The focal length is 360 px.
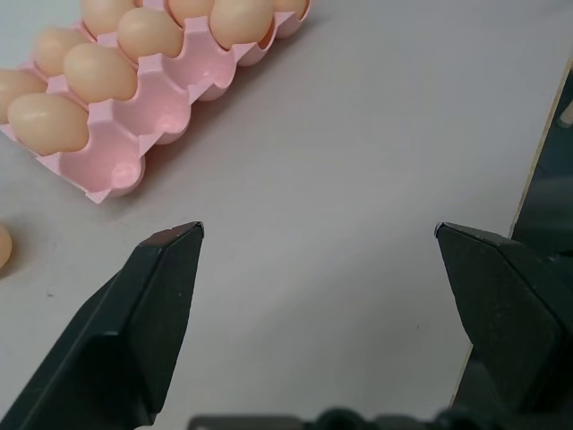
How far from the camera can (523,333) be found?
0.067 m

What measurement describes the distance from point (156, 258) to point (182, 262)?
0.042ft

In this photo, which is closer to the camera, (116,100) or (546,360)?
(546,360)

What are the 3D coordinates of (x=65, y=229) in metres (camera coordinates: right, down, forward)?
(-0.141, 0.008, 0.223)

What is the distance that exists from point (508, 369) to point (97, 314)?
0.080 m

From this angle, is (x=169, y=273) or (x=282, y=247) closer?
(x=169, y=273)

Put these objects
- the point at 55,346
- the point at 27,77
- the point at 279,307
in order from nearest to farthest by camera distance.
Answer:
the point at 55,346, the point at 279,307, the point at 27,77

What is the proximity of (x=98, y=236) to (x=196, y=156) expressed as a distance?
8.1 cm

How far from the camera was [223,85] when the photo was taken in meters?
0.240

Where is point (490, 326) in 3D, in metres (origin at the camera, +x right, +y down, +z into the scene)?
(0.045, 0.025, 0.078)

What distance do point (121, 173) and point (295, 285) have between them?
5.17 inches

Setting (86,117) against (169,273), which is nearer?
(169,273)

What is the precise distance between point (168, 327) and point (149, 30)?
23.1 cm

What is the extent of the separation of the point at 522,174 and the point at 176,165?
0.746 ft

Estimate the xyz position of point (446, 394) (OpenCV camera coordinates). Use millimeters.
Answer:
(77, 86, 168)

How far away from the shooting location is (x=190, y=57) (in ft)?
0.817

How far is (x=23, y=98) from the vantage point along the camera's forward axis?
0.700ft

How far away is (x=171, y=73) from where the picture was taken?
238mm

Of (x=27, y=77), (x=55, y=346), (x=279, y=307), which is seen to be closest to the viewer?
(x=55, y=346)

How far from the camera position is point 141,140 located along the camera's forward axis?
0.691 feet

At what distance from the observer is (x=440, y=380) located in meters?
0.170

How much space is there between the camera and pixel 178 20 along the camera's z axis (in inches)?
10.22

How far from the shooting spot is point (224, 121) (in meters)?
0.255
